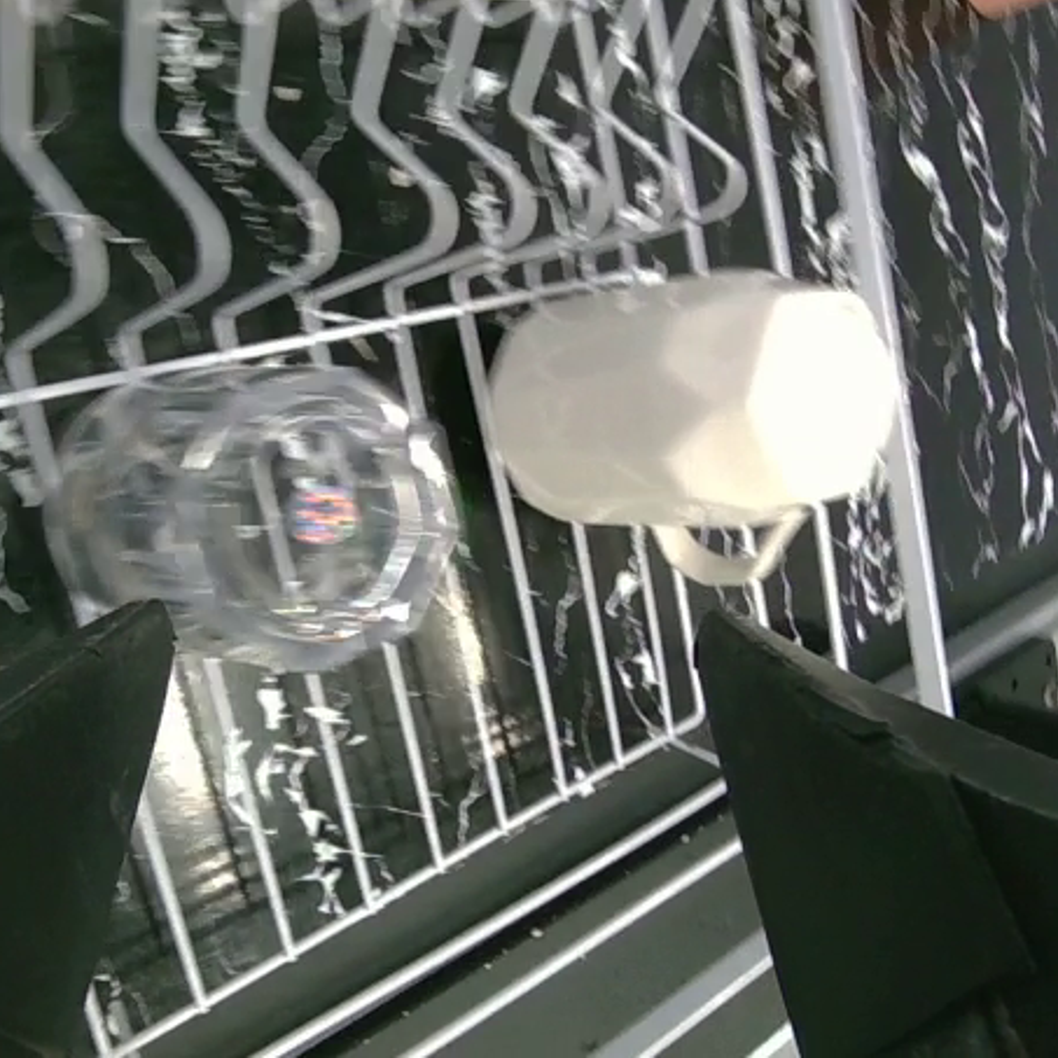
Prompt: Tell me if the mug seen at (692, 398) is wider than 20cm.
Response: no

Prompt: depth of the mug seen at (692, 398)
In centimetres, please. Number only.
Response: 25.0

